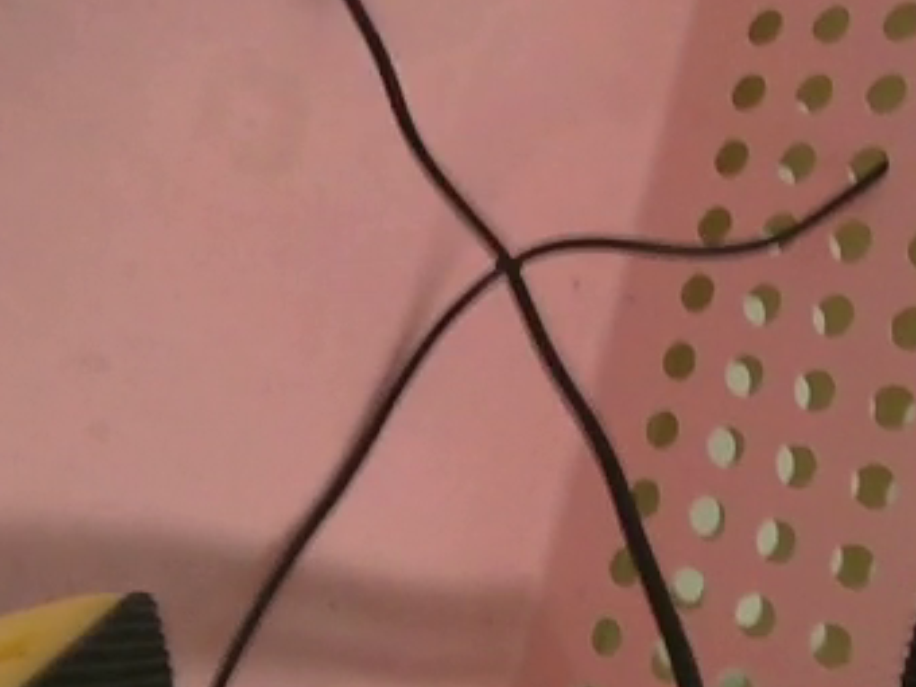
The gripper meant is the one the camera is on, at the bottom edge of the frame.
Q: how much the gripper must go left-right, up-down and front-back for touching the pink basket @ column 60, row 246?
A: 7.0 cm to the left; 0.9 cm up; 6.8 cm forward.
